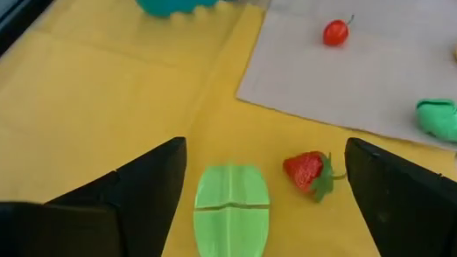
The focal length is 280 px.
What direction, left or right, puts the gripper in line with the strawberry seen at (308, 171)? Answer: Right.
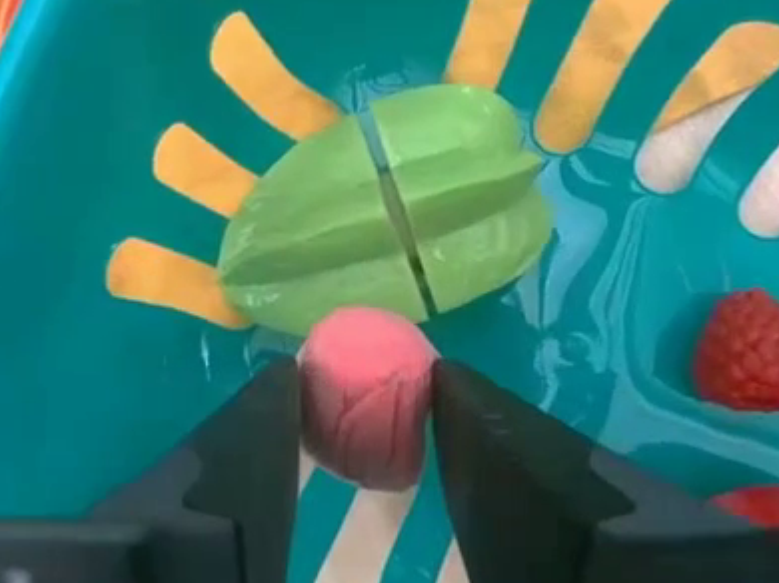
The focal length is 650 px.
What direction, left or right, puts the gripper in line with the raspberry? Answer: Right.
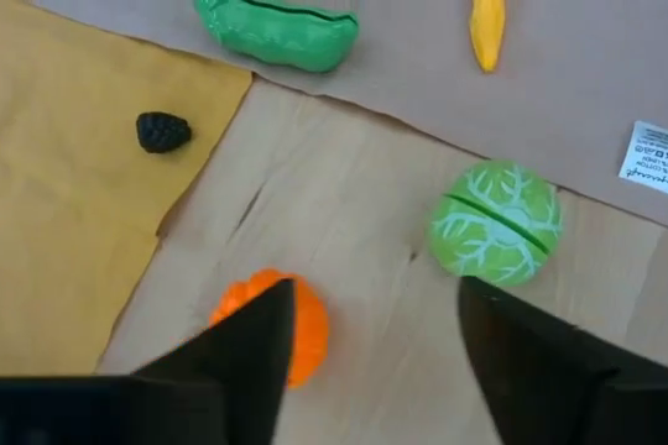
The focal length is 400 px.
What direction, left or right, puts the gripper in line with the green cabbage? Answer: Right.
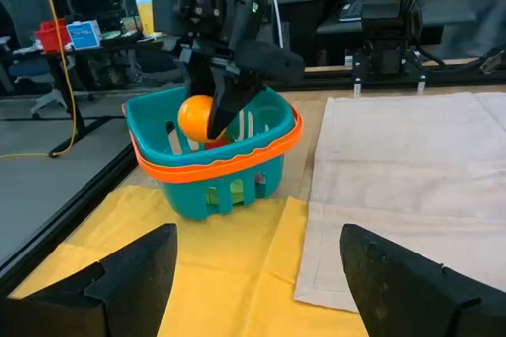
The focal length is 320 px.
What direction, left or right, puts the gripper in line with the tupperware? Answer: Left.
